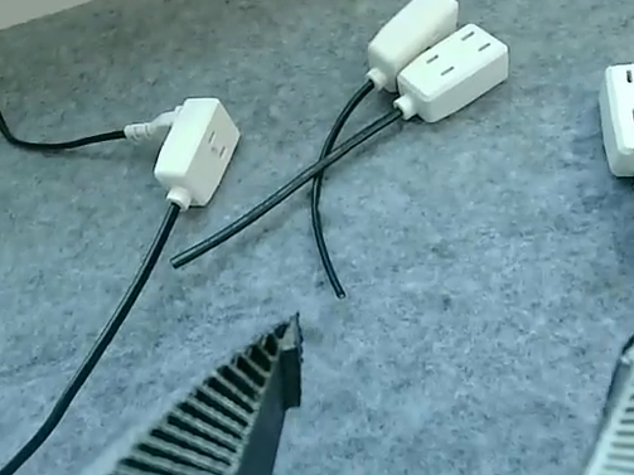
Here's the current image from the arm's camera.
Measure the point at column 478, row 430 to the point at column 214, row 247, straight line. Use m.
around 0.143 meters
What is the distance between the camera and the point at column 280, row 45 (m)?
around 0.333 meters
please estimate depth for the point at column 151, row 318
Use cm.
around 26.4 centimeters
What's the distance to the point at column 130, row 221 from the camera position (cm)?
around 29.6 centimeters
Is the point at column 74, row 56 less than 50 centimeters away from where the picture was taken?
yes
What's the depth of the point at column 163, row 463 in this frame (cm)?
around 8.7 centimeters
